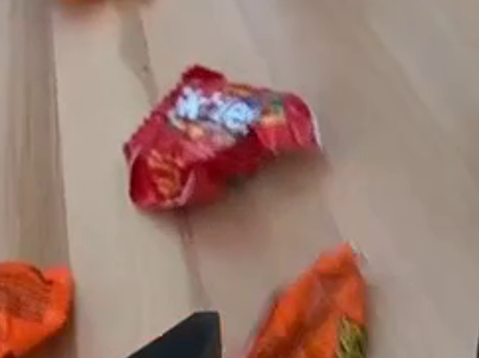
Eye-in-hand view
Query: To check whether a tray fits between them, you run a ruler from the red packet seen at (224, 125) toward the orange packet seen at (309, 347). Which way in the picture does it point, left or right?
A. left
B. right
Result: B.
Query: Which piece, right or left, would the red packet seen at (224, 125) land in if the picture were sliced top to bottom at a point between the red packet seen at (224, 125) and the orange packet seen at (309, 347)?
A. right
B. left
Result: B.
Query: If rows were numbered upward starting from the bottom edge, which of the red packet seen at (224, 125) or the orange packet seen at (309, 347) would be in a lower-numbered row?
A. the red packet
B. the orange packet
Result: B.
